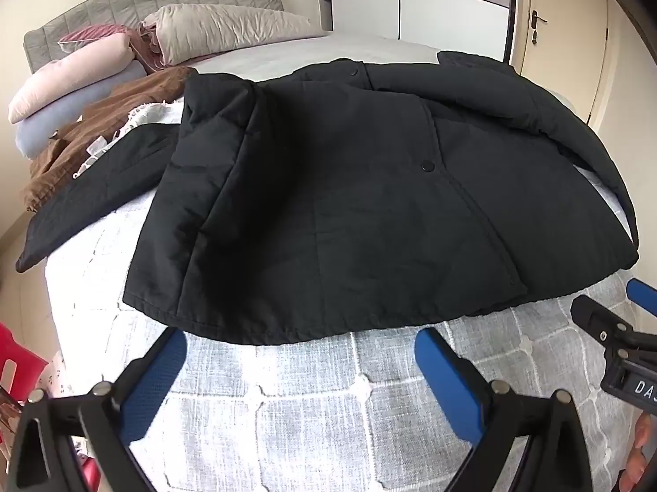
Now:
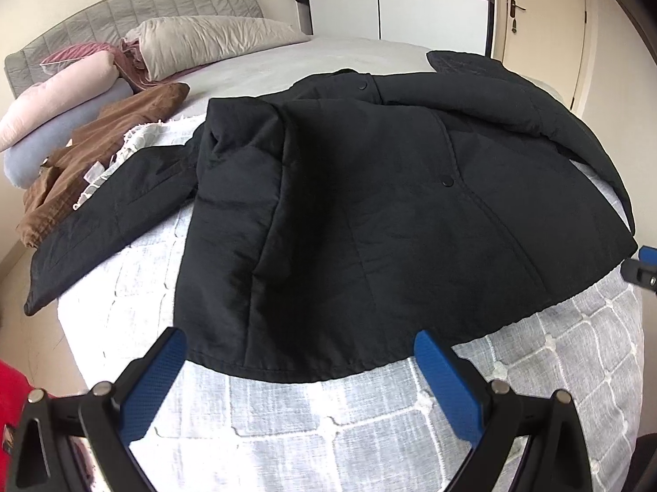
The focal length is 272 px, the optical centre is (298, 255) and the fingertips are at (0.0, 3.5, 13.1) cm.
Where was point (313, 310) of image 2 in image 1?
[257, 273]
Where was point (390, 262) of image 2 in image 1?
[343, 234]
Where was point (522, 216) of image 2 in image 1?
[506, 206]
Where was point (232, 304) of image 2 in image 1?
[174, 255]
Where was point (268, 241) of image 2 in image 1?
[218, 201]
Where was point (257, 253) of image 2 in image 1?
[206, 211]
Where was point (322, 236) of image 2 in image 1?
[281, 206]
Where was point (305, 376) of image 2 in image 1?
[236, 336]
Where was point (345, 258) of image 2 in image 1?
[300, 228]
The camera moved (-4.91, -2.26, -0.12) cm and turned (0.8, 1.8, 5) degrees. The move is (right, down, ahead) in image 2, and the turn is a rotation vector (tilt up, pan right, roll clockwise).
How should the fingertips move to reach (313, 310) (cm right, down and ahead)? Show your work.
Match in image 1: (257, 273)
Lens distortion: small
Corrected for the turn = (257, 273) rotated by (-0.8, -1.8, -5) degrees = (250, 281)
Disparity in x = 250 - 313 = -63 px
Pixels from centre = 250 - 298 = -48 px
Depth = (focal length * move right - pixels from centre * move ahead) / disparity = (272 * (-4.91) - (-48) * (-0.12)) / (-63) = (-1335.52 - 5.76) / (-63) = -1341.28 / (-63) = 21.3 cm
Right of the camera = (x - centre x) * depth / focal length = (313 - 298) * 21.3 / 272 = 1.2 cm
Down from the camera = (y - centre y) * depth / focal length = (310 - 255) * 21.3 / 272 = 4.3 cm
From the fingertips = (right, down, depth) - fingertips = (1.2, 4.3, 21.3) - (0.0, 3.5, 13.1) = (1.2, 0.8, 8.2) cm
Between the fingers? no
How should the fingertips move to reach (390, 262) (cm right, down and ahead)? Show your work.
Match in image 1: (343, 234)
Lens distortion: small
Corrected for the turn = (343, 234) rotated by (-0.8, -1.8, -5) degrees = (332, 234)
Disparity in x = 332 - 390 = -58 px
Pixels from centre = 332 - 298 = 34 px
Depth = (focal length * move right - pixels from centre * move ahead) / disparity = (272 * (-4.91) - 34 * (-0.12)) / (-58) = (-1335.52 - (-4.08)) / (-58) = -1331.44 / (-58) = 23.0 cm
Right of the camera ~ 8.1 cm
Down from the camera ~ 0.6 cm
From the fingertips = (right, down, depth) - fingertips = (8.1, 0.6, 23.0) - (0.0, 3.5, 13.1) = (8.1, -2.9, 9.9) cm
Between the fingers? no
